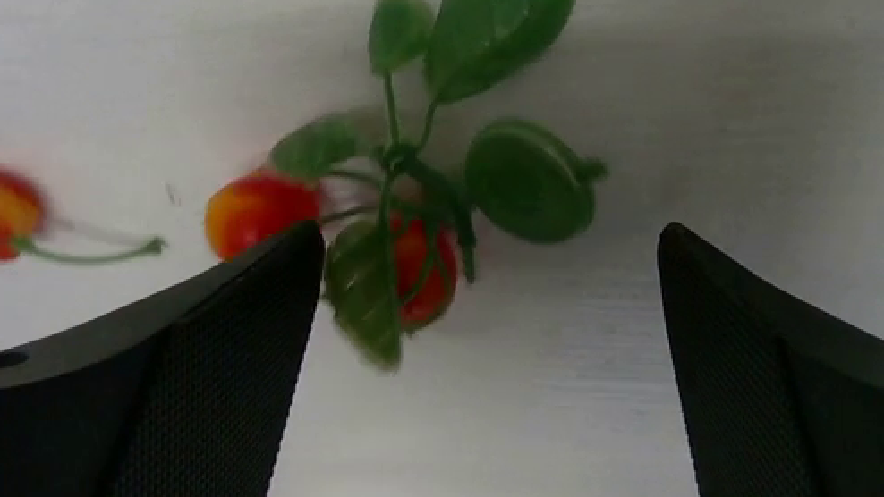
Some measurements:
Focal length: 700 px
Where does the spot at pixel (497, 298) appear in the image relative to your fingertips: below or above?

Below.

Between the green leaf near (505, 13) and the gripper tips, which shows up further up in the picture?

The green leaf near (505, 13).

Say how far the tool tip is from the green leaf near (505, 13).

5.0 cm.

